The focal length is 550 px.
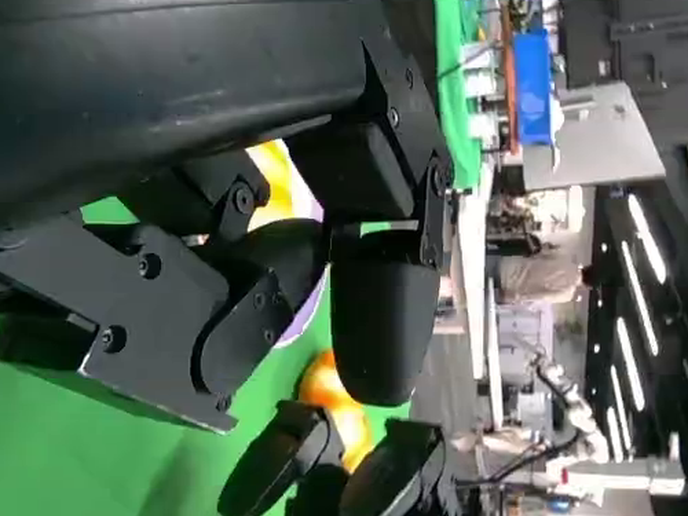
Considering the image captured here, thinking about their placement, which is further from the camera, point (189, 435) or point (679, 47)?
point (679, 47)

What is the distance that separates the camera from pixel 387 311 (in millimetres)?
139

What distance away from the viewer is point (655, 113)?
88.35 inches

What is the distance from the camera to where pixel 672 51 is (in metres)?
2.143

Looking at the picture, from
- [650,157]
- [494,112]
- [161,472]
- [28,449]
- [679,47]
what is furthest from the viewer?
[679,47]

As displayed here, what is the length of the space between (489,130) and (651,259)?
5.114m

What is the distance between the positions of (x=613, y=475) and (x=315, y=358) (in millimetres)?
2420

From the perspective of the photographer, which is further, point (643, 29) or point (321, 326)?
point (643, 29)

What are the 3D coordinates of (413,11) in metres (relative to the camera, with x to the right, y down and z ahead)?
(0.125, -0.447, 0.962)

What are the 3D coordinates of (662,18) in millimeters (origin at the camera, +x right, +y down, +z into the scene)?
(1307, -990, 2117)

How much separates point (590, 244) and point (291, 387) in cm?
583.1

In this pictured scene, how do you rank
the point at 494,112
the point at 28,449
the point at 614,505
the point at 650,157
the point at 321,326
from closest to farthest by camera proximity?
the point at 28,449 < the point at 321,326 < the point at 494,112 < the point at 650,157 < the point at 614,505

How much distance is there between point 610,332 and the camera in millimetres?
5639

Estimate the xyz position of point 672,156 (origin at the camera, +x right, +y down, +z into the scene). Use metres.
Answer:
(3.304, -1.031, 5.226)

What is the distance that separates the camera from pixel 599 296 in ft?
18.475

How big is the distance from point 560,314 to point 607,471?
362.9cm

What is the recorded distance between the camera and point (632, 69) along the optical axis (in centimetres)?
221.8

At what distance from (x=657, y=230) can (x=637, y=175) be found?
4719mm

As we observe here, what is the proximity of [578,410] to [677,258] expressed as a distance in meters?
3.878

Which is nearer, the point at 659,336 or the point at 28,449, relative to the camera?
the point at 28,449

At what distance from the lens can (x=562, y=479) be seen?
7.953 feet

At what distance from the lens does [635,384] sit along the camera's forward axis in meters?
5.627

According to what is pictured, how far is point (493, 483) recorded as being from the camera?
98.04 inches
